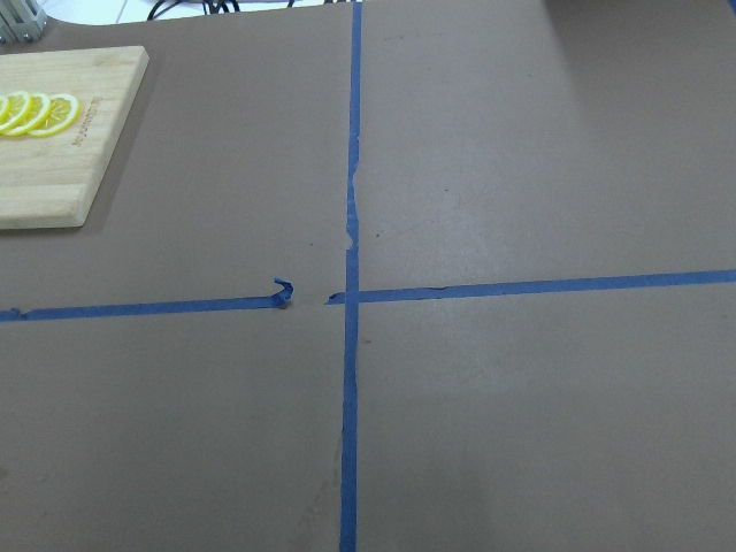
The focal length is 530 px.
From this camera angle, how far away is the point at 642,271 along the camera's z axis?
1.298 feet

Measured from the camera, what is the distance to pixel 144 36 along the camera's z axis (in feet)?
2.031

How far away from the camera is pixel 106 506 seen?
0.336m

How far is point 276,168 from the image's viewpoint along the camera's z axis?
1.598 ft

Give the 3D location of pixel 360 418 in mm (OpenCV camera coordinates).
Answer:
(-6, 96, 353)

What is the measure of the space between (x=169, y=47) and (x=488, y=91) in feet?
1.188

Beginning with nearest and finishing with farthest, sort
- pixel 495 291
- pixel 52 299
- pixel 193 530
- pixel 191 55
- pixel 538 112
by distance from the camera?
pixel 193 530
pixel 495 291
pixel 52 299
pixel 538 112
pixel 191 55

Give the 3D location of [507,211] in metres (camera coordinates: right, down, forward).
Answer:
(0.114, -0.052, 0.437)

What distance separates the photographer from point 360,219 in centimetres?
44.6

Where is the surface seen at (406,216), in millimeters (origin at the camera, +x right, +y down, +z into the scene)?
(31, -48, 443)

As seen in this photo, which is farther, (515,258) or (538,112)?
(538,112)

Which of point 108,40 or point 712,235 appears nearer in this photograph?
point 712,235

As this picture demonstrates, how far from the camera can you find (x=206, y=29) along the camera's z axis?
61.8 cm

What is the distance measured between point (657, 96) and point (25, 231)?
1.931 ft

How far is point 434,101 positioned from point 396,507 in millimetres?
370

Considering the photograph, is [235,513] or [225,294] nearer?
[235,513]

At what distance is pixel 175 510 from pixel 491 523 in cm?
19.4

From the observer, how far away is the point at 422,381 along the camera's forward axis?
36.3cm

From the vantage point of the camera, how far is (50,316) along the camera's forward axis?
1.371 feet

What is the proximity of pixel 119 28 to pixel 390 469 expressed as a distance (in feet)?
1.955

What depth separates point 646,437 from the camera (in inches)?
13.04

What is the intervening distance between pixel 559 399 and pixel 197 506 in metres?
0.241

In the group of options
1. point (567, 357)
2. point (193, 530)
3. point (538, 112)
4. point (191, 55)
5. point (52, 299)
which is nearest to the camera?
point (193, 530)
